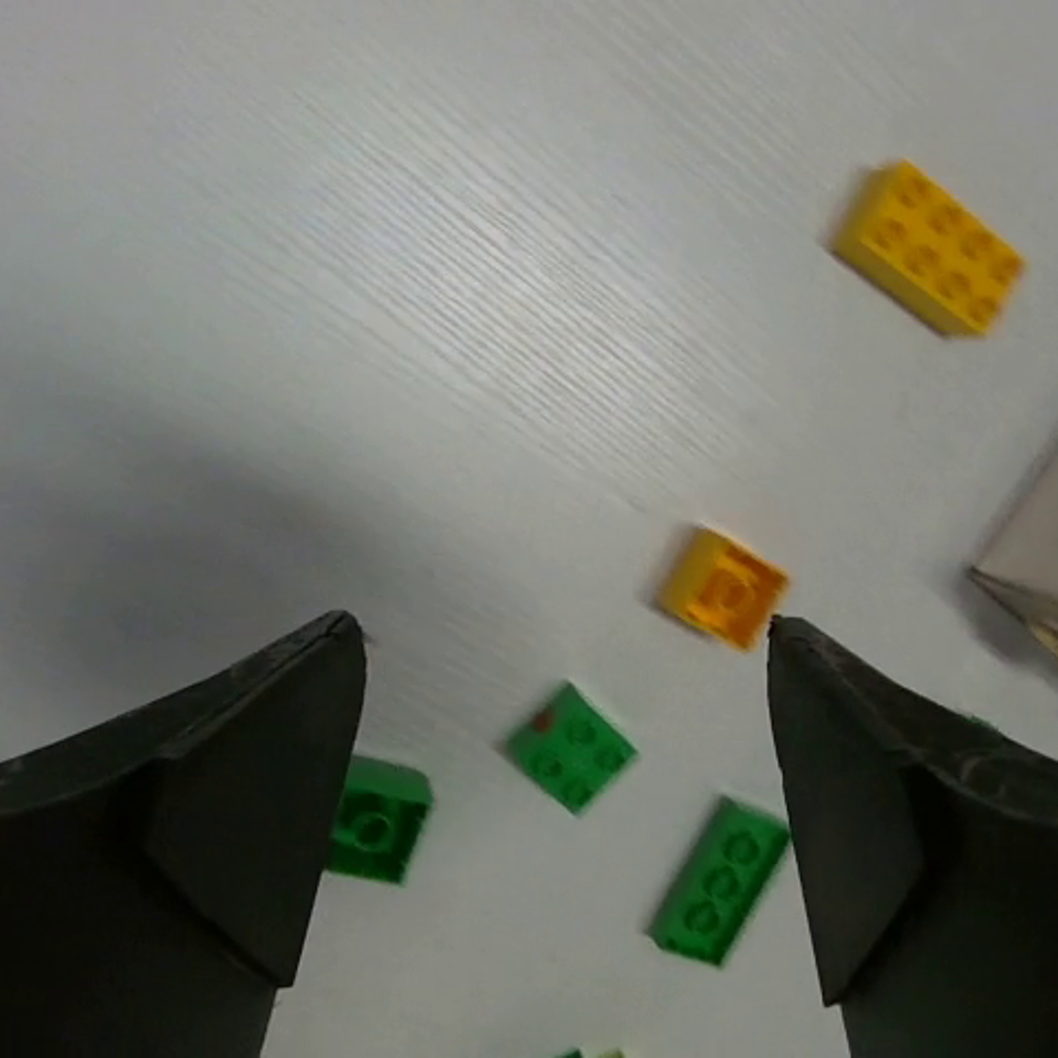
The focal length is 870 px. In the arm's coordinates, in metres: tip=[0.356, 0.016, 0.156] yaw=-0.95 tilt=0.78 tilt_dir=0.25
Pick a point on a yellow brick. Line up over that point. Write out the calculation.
Yellow brick: at (911, 241)
Spot straight below the gripper: (433, 516)
Offset right in the image ≈ 0.160 m
Offset up in the image ≈ 0.092 m
Image right, in the arm's axes = (cos(yaw), sin(yaw)) = (cos(-0.95), sin(-0.95)) = (0.582, -0.813)
Image up, in the arm's axes = (-sin(yaw), cos(yaw)) = (0.813, 0.582)
Move = offset right × image right + offset up × image up = 0.160 × (0.582, -0.813) + 0.092 × (0.813, 0.582) = (0.168, -0.077) m
New position = tip + move = (0.356, 0.016) + (0.168, -0.077) = (0.524, -0.061) m
Distance to move = √(0.168² + (-0.077)²) = 0.185 m
Lined up before moving (within 0.02 m)? 0.185 ≥ 0.02, so no
